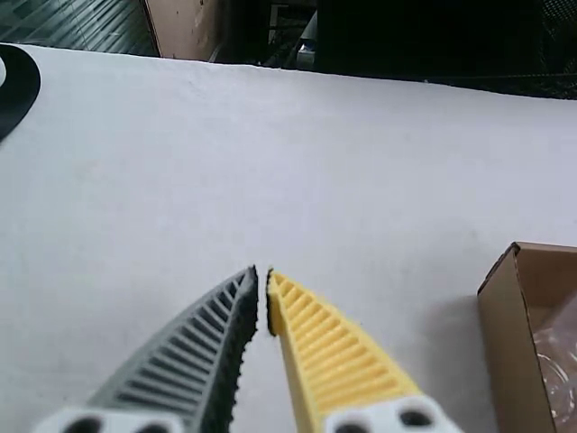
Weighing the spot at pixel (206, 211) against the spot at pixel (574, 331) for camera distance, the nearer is the spot at pixel (574, 331).
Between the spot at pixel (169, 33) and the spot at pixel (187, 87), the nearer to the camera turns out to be the spot at pixel (187, 87).
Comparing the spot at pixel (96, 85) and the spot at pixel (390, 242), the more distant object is the spot at pixel (96, 85).
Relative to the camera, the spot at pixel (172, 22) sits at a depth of 103.1 cm.
